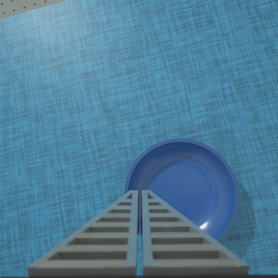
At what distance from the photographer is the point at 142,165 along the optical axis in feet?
0.73

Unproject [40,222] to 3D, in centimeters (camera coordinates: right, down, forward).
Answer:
(-9.4, 8.0, 24.2)

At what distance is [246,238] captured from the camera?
21.6 centimetres

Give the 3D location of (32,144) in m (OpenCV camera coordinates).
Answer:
(-0.107, 0.005, 0.253)

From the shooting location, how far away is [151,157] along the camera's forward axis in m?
0.22

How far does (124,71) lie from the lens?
250 millimetres

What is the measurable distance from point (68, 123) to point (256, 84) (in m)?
0.18

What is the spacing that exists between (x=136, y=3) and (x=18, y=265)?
0.28 metres

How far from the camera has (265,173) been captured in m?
0.22

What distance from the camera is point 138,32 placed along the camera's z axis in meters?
0.25

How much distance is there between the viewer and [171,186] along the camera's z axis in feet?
0.74

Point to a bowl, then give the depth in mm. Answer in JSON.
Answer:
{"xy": [189, 183], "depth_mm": 225}

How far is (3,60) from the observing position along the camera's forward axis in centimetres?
26.9

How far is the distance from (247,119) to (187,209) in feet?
0.33
